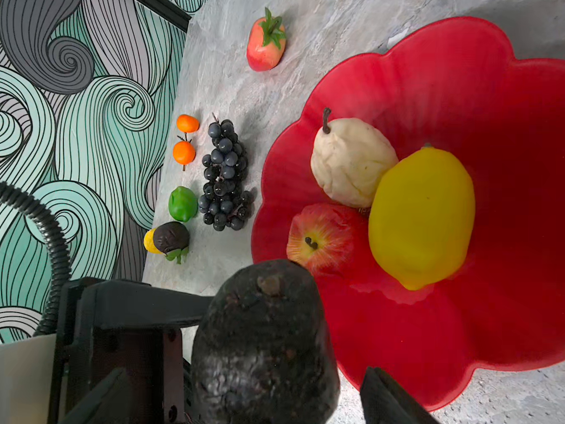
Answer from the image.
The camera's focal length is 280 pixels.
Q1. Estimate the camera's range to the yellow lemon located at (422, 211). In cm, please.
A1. 18.1

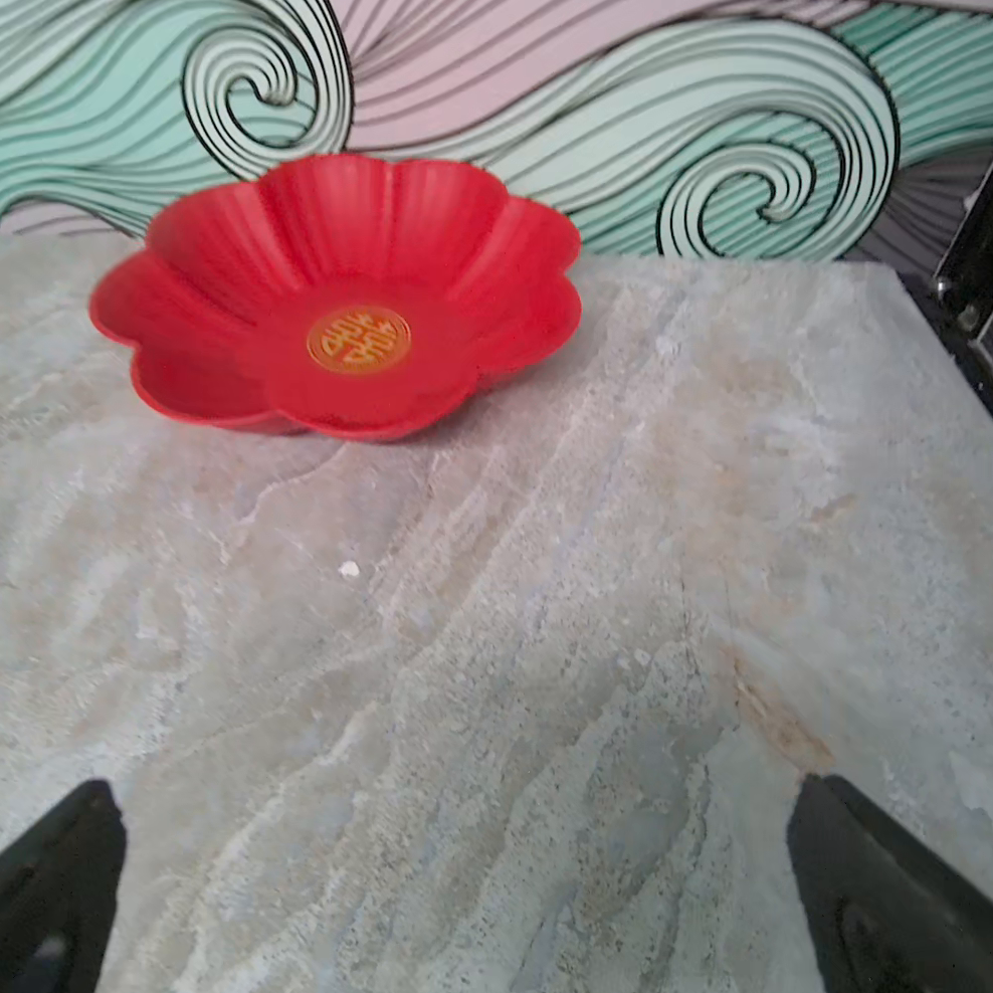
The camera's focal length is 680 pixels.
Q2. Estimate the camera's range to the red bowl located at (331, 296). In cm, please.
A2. 43.1

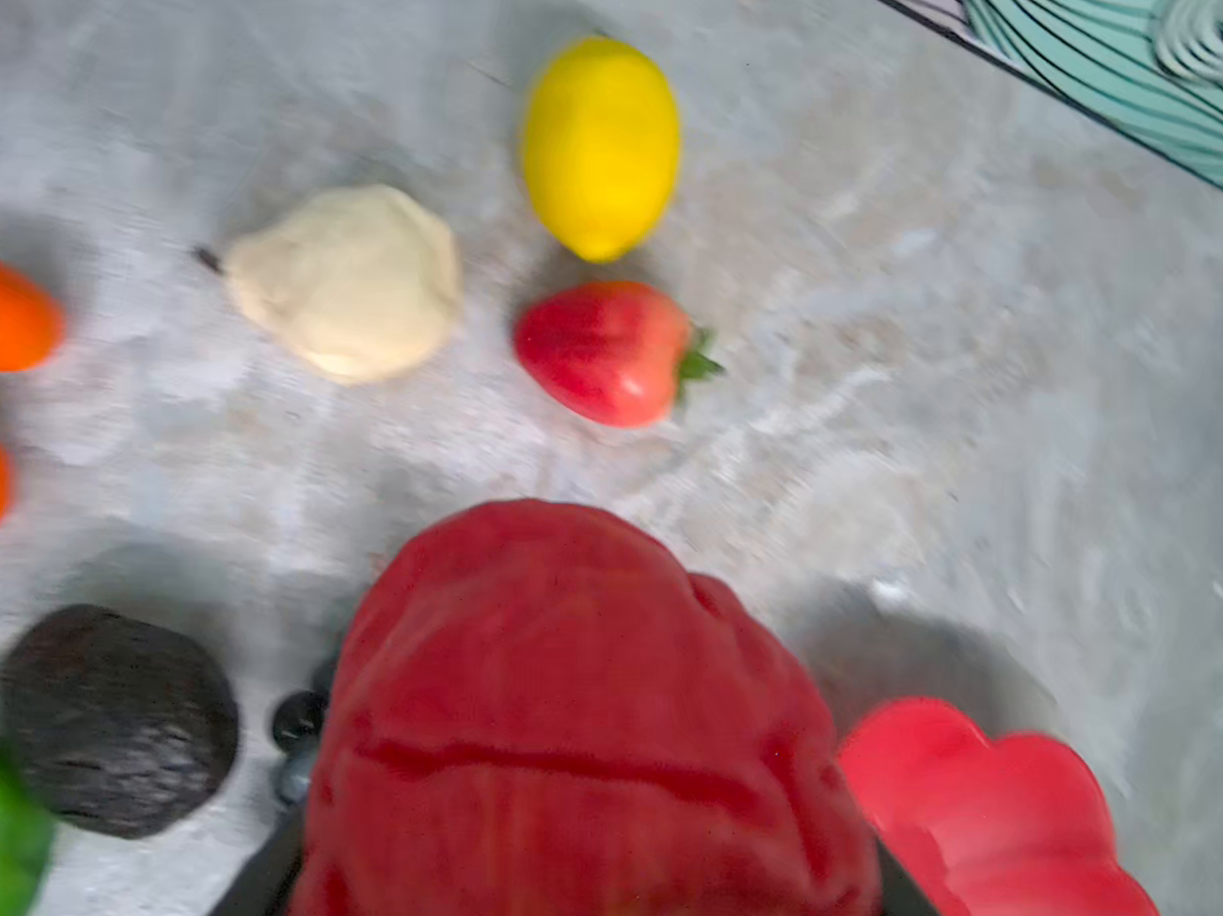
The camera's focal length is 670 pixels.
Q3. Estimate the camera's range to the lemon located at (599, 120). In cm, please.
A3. 26.4

